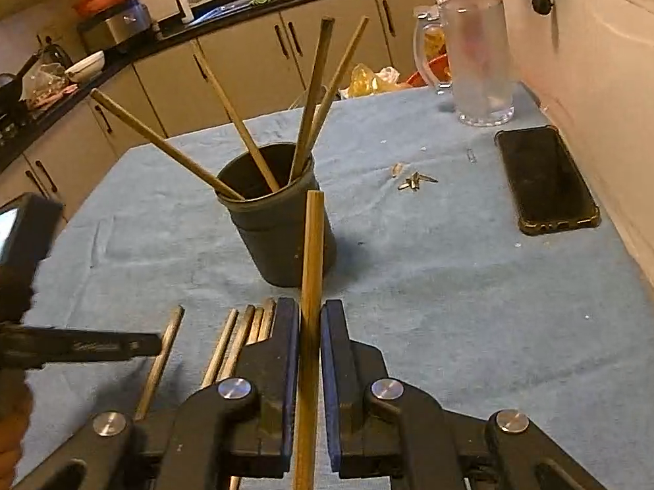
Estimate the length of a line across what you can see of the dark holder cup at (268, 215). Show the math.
True span ~ 11.8 cm
Opposite edges: (268, 145), (268, 283)
Span in the image = 283 - 145 = 138 px
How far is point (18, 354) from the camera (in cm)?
15.6
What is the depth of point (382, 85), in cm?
90.7
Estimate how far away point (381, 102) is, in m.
0.57
